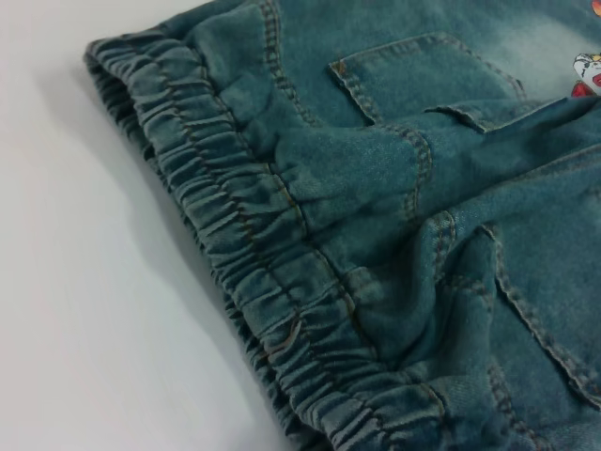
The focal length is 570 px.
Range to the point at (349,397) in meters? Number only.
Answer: 0.206
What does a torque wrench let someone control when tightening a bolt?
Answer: How much torque is applied
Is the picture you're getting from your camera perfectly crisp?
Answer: No, it looks a little soft, with fine details smoothed over.
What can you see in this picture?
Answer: A blue denim garment with a gathered elastic waistband, stitched pockets and part of a colorful printed design lies on a plain white surface.
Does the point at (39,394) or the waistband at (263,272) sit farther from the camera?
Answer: waistband at (263,272)
